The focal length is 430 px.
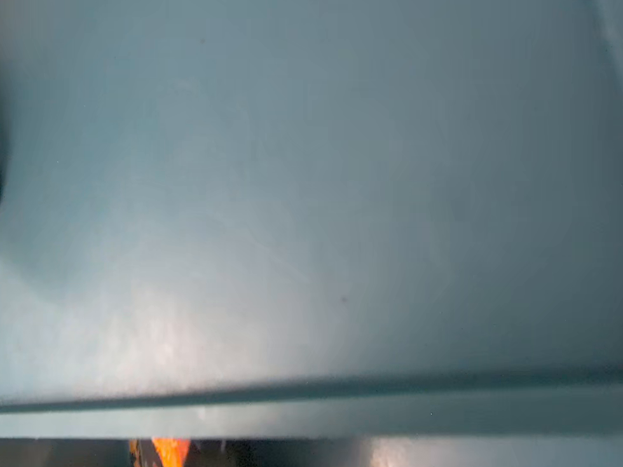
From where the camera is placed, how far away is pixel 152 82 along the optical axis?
83 mm

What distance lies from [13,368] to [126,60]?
0.084 metres

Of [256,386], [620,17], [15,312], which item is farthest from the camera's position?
[15,312]

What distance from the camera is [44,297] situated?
0.098 metres

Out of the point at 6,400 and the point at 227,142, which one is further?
the point at 6,400

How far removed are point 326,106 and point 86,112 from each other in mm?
56

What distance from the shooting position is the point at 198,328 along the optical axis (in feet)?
0.279

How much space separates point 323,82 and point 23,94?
3.11 inches

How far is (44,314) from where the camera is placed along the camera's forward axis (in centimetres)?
9.9

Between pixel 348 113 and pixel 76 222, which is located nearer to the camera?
pixel 348 113

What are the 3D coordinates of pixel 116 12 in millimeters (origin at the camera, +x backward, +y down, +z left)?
(-85, -45, 43)

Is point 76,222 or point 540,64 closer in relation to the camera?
point 540,64

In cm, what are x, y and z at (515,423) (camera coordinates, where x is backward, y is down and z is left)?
(-6.9, 2.4, -2.7)

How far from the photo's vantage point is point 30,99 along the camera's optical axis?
0.095m

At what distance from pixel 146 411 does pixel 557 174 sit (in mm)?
82

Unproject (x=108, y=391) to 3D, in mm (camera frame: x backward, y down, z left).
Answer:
(-94, 34, 47)

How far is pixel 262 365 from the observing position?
0.268 ft

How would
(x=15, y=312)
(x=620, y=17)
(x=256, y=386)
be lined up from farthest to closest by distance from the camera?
(x=15, y=312), (x=256, y=386), (x=620, y=17)

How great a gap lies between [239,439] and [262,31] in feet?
0.244

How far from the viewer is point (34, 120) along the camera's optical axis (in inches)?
3.73

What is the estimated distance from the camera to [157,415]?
0.283ft

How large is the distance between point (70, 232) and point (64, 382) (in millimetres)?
36

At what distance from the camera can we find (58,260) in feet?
0.314
